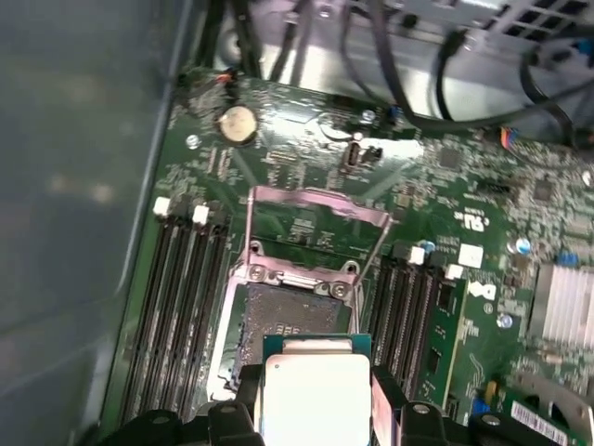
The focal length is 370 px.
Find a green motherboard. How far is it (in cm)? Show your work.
Pixel: (314, 181)
Edges: (140, 248), (536, 330)
Span in pixels = √((536 - 140)² + (330 - 248)²) = 404 px
Physical span ≈ 22.7 cm
Distance = focal length · physical span / span in pixels = 370 · 22.7 / 404 = 20.8 cm
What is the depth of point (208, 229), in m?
0.202
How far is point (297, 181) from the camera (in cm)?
21.0
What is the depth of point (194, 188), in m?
0.207
